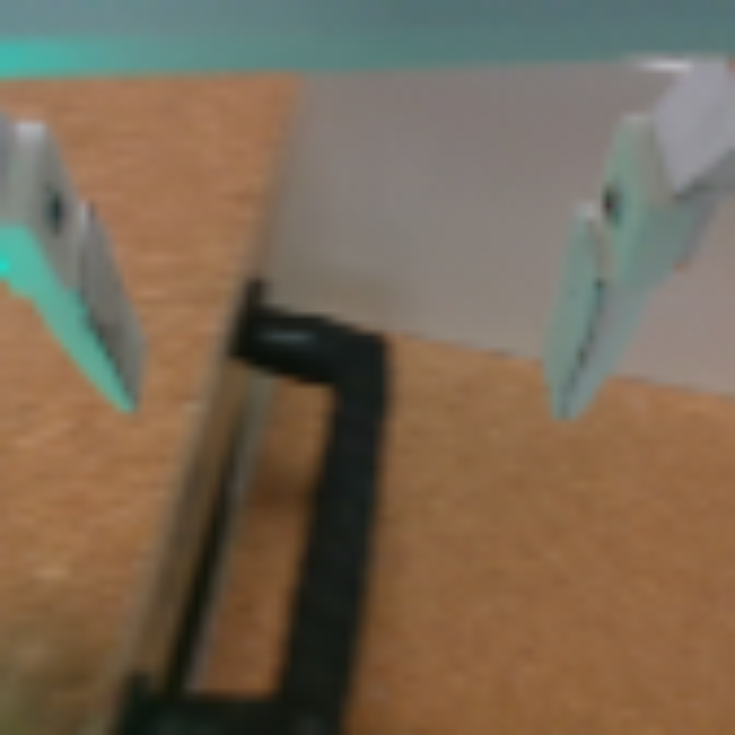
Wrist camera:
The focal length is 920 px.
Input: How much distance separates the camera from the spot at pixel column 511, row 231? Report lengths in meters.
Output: Approximately 0.585 m.
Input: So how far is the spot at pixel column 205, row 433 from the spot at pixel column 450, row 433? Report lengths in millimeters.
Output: Approximately 280 mm.
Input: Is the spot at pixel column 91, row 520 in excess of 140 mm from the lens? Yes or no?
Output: Yes.
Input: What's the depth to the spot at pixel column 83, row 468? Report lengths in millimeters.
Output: Approximately 288 mm.
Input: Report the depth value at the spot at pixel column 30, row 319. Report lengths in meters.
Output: Approximately 0.322 m.
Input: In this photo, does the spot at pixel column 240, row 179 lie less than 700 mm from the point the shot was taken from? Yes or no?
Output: Yes.
